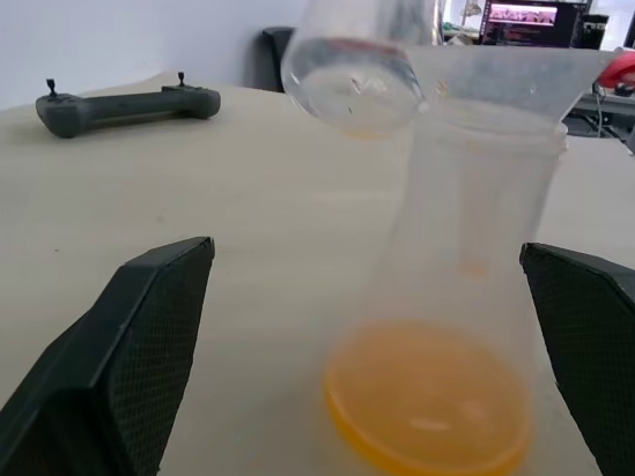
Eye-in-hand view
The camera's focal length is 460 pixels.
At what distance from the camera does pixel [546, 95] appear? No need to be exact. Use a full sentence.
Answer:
Seen from the camera, pixel [546, 95] lies at a depth of 11 cm.
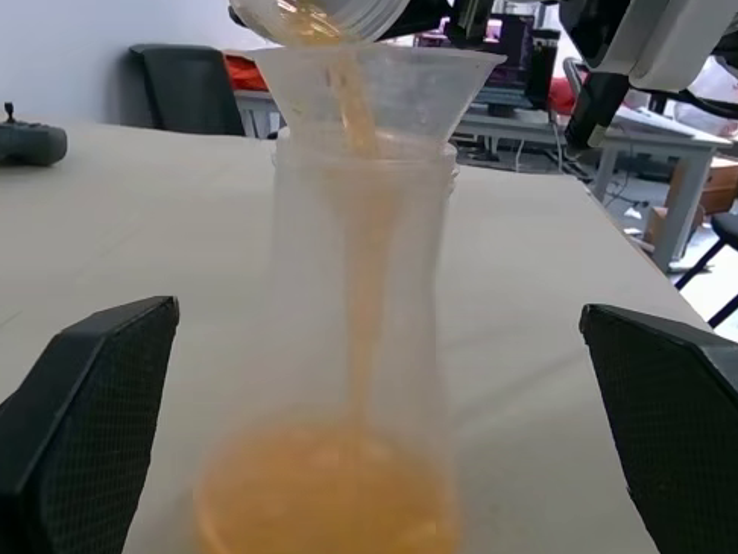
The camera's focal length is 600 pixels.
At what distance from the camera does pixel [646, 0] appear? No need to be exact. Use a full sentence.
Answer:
Seen from the camera, pixel [646, 0] lies at a depth of 15 cm.
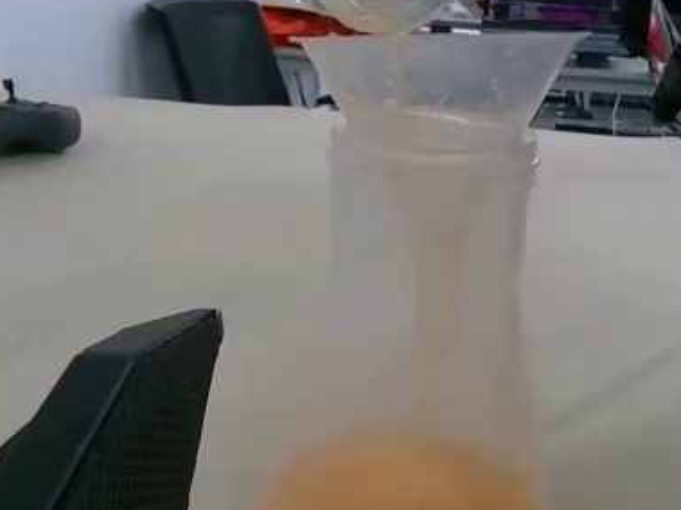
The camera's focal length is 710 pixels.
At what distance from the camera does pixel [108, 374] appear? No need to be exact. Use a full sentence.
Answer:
Seen from the camera, pixel [108, 374] lies at a depth of 7 cm.
